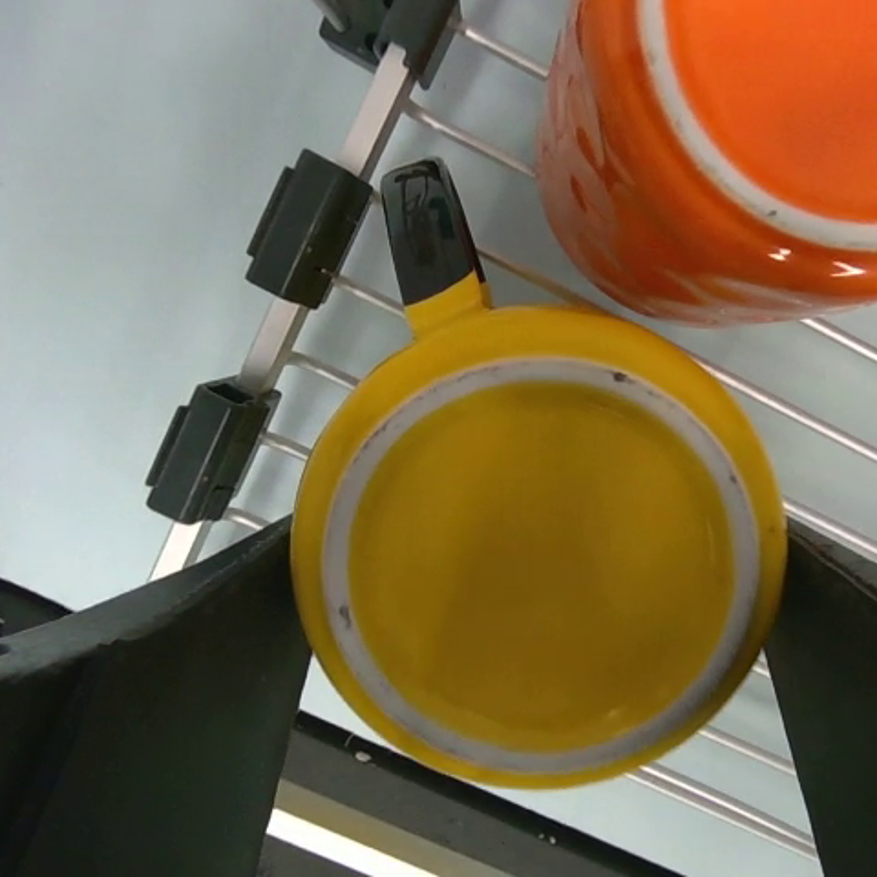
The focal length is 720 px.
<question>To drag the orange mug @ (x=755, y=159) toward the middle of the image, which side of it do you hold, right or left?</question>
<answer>left</answer>
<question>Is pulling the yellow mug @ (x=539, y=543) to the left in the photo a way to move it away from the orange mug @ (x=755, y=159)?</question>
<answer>yes</answer>
